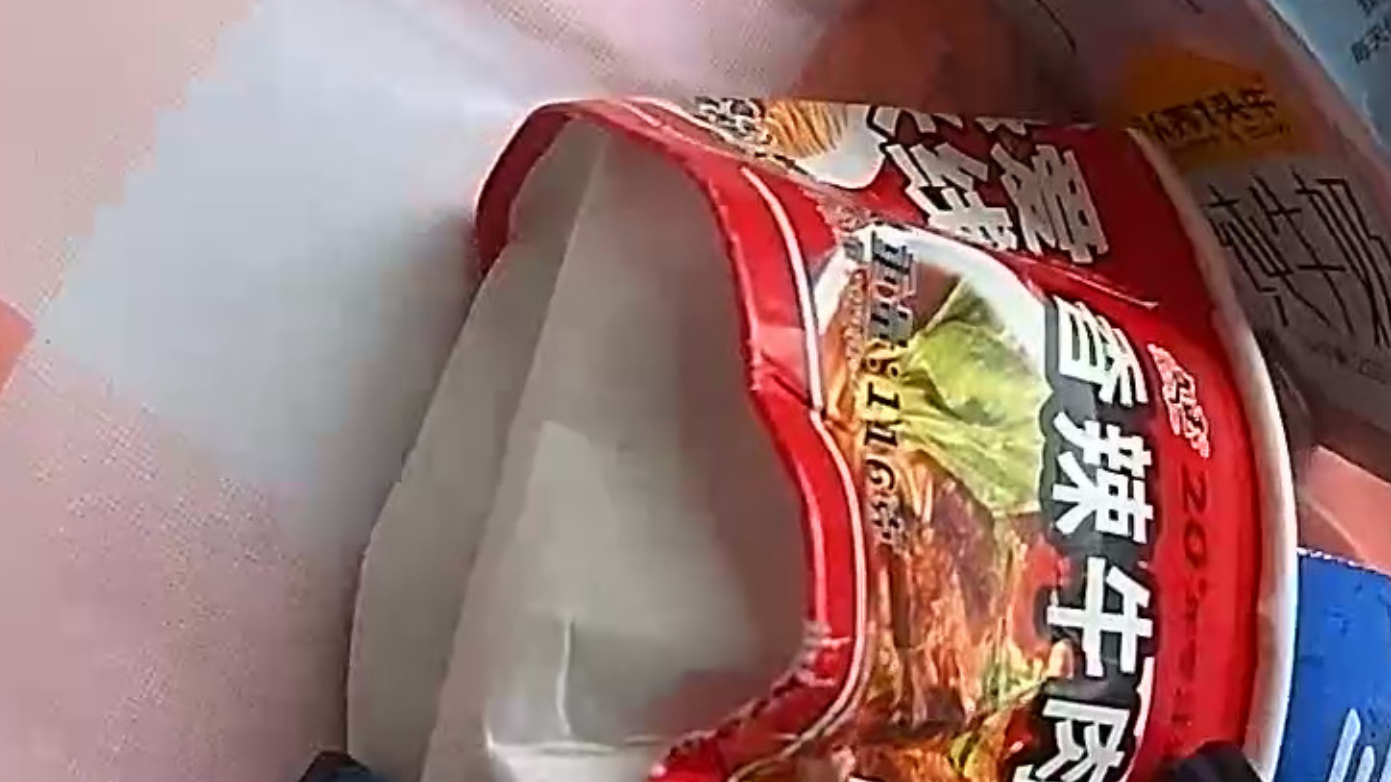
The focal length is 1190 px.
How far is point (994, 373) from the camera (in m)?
0.10
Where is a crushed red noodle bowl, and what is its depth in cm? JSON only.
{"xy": [900, 650], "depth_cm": 8.6}
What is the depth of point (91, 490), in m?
0.10
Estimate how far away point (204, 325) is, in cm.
10.7
